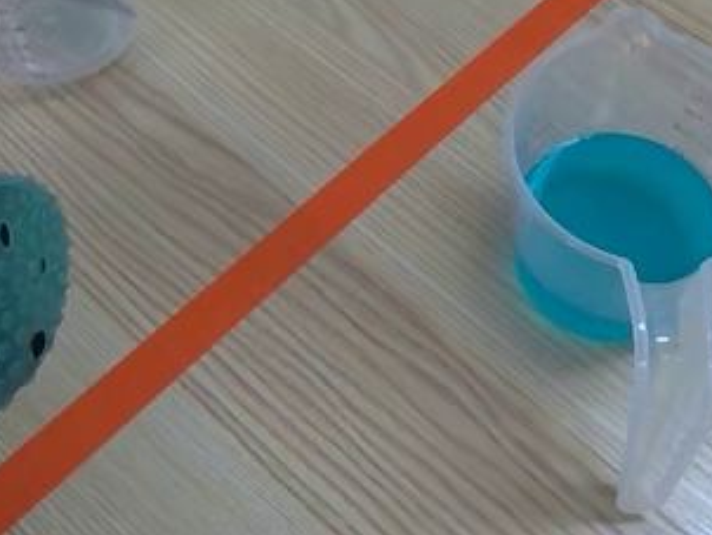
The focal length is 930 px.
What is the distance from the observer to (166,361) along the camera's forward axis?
353mm

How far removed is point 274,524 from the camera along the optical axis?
0.324m

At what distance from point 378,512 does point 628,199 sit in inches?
5.77

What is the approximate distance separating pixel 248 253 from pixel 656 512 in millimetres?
179

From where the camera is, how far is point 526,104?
29.7 cm

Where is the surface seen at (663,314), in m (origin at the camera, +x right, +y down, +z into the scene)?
(0.088, 0.014, 0.258)

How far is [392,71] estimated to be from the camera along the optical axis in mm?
407

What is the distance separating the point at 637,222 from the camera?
1.128 feet

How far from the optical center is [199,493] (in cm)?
33.1

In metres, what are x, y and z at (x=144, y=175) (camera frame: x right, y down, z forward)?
(-0.083, -0.038, 0.391)

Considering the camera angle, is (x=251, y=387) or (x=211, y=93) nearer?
(x=251, y=387)

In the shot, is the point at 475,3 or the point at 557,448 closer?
the point at 557,448

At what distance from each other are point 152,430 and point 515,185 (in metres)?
0.155

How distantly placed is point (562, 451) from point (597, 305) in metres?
0.057

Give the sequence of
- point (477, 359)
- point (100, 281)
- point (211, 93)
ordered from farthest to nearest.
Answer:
1. point (211, 93)
2. point (100, 281)
3. point (477, 359)

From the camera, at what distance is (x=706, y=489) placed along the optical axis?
314 mm

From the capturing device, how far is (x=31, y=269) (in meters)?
0.112

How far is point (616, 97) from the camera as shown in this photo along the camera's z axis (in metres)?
0.323

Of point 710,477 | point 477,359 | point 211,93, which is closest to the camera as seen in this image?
point 710,477

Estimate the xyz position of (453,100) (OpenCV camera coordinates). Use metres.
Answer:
(0.043, -0.073, 0.398)

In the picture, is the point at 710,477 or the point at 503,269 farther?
the point at 503,269

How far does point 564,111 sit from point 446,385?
0.108m

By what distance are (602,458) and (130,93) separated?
0.809 feet
